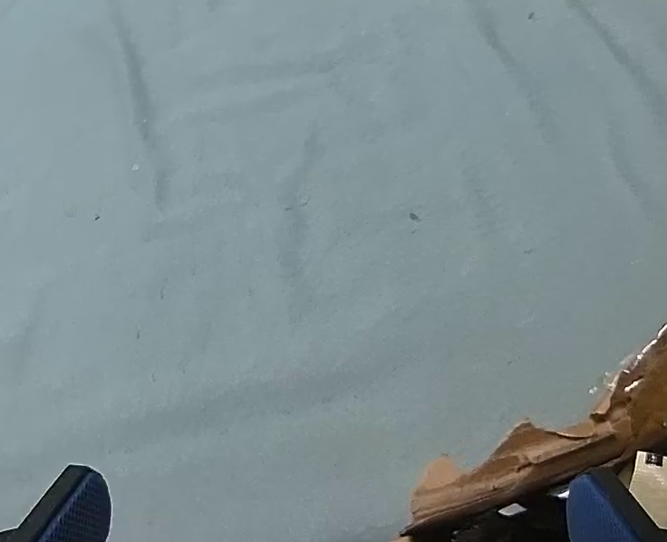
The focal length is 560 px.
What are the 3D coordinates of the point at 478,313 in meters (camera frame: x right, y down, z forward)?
(0.066, 0.019, 0.250)

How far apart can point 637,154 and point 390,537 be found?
22.8 centimetres

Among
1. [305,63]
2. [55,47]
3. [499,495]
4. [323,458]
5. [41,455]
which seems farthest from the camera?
[55,47]

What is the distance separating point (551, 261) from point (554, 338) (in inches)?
1.50

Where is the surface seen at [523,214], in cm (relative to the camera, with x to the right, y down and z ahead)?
(9.4, -2.9, 26.5)

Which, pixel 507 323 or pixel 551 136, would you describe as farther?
pixel 551 136

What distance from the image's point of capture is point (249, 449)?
25.0 centimetres

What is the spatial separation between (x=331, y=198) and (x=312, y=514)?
0.524ft

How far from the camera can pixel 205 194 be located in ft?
1.046

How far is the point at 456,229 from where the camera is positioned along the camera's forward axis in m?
0.270

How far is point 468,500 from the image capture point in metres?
0.152

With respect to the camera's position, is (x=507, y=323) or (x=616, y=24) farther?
(x=616, y=24)

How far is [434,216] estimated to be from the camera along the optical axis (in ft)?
0.906

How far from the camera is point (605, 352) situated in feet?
0.745

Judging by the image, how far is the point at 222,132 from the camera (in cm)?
33.7

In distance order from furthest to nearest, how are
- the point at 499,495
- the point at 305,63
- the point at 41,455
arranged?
1. the point at 305,63
2. the point at 41,455
3. the point at 499,495

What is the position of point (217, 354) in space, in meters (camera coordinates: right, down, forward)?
(-0.058, 0.042, 0.274)

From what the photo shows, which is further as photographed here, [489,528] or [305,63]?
[305,63]

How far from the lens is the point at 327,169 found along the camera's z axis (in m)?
0.304

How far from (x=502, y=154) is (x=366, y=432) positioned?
0.520 feet

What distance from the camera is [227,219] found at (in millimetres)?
307

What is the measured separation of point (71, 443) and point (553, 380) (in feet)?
0.822

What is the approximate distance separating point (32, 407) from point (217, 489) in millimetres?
135
